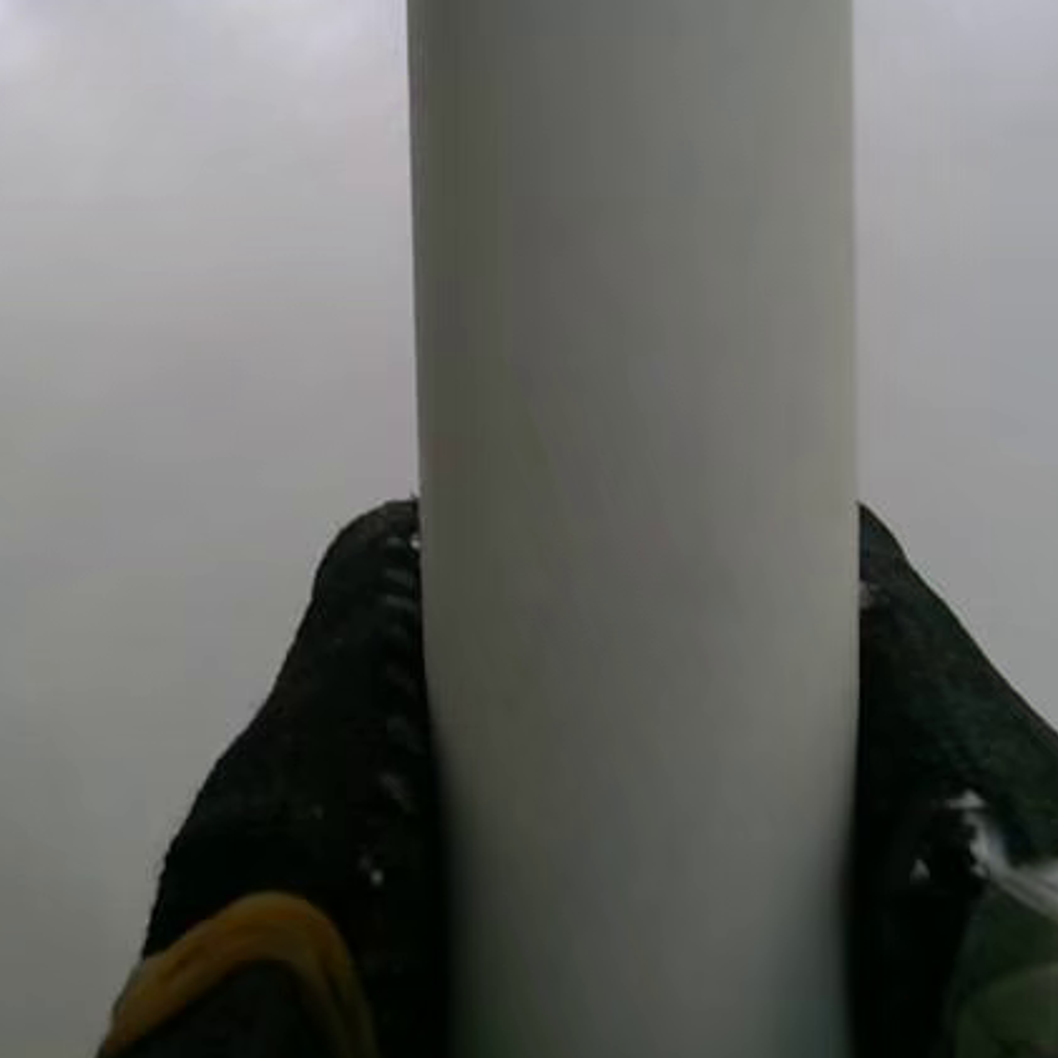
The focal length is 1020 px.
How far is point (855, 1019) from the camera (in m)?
0.063
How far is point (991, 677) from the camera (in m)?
0.064
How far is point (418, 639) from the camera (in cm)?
6.9
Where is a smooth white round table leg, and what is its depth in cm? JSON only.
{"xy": [634, 378], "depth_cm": 5.6}
